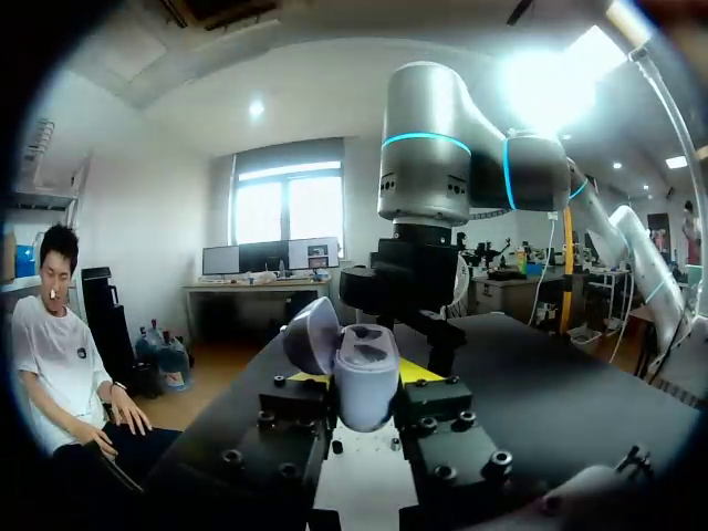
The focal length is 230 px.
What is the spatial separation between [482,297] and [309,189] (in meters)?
2.405

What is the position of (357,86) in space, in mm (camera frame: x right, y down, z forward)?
(-66, -1801, 1761)

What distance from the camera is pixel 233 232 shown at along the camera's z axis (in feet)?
9.354

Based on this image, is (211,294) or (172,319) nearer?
(172,319)

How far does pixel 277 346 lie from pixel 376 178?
2687mm

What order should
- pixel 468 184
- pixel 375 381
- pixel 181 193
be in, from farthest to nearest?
1. pixel 181 193
2. pixel 468 184
3. pixel 375 381

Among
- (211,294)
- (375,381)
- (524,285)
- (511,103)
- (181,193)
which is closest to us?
(375,381)

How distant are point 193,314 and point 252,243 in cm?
117.4

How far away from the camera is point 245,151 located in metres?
2.615

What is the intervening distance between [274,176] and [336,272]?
160.8 cm

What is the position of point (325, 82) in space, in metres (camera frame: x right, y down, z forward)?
(-0.367, -1.780, 1.649)

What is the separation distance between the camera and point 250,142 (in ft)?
8.001

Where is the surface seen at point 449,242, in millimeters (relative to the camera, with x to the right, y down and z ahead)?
(84, -27, 218)

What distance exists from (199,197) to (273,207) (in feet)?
3.511

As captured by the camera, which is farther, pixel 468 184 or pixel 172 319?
pixel 172 319

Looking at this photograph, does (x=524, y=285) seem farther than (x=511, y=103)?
No

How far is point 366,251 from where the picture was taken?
9.299 ft

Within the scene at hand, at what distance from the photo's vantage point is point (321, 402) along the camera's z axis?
78 millimetres

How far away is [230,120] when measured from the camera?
188.1 cm

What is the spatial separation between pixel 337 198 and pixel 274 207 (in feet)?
2.823

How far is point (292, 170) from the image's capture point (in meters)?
2.826

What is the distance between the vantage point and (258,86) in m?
1.509

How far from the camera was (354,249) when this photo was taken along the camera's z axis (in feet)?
9.301
